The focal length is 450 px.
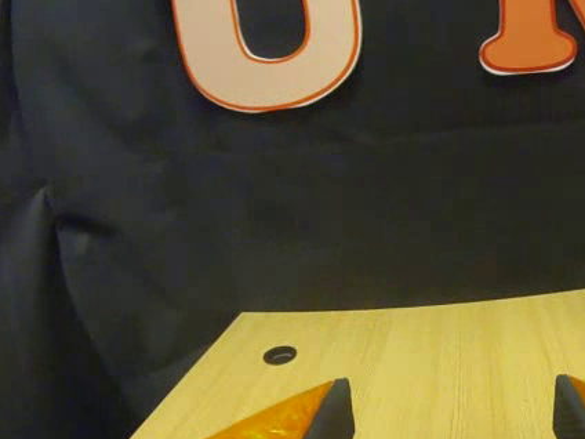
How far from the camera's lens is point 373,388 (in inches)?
20.36

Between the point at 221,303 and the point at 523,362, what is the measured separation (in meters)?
0.494

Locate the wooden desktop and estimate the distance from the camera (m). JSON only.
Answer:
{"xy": [453, 381], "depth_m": 0.484}

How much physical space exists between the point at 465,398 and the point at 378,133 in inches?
14.99

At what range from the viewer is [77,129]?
24.83 inches

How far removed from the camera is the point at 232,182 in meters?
0.629

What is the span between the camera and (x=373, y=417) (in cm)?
46.6

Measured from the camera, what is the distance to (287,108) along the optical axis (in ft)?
1.801

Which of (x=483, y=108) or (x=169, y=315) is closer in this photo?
(x=483, y=108)

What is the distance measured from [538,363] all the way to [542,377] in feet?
0.098

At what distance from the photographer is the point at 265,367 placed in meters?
0.623

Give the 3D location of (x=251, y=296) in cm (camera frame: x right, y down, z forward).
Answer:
(-7.3, 14.2, 73.0)

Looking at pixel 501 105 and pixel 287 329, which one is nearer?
pixel 501 105

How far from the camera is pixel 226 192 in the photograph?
0.640 m

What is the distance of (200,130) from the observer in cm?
60.6

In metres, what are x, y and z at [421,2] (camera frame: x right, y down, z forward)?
(0.129, -0.284, 0.436)

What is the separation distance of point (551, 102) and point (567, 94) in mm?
25
